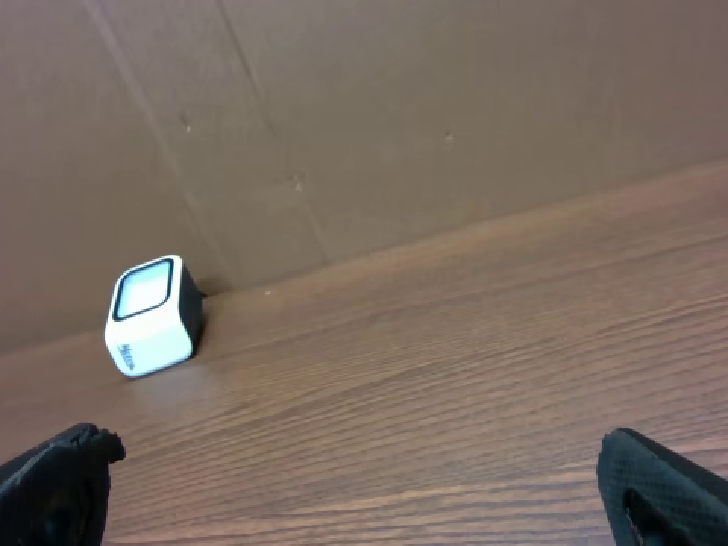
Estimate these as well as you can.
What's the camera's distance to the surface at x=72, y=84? approximately 58.2 centimetres
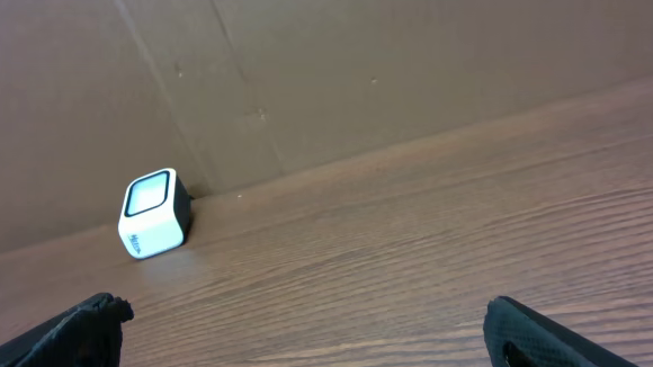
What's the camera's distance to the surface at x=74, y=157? approximately 67.6 centimetres
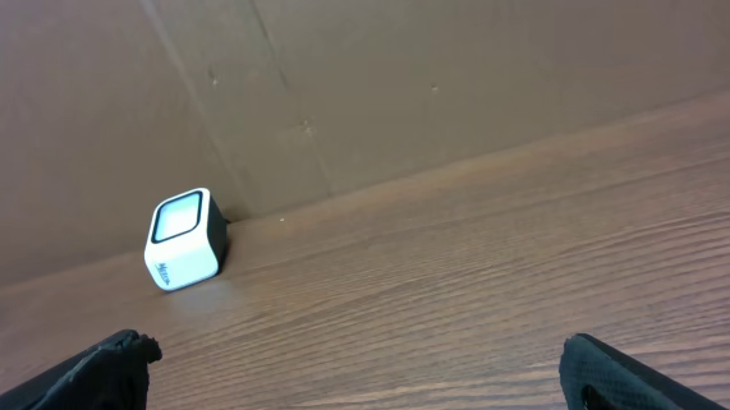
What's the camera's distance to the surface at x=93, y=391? approximately 7.2 centimetres
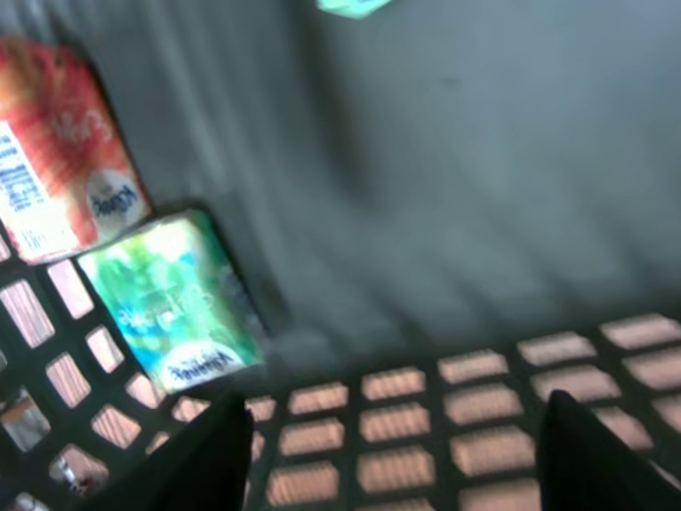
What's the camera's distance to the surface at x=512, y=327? approximately 21.0 centimetres
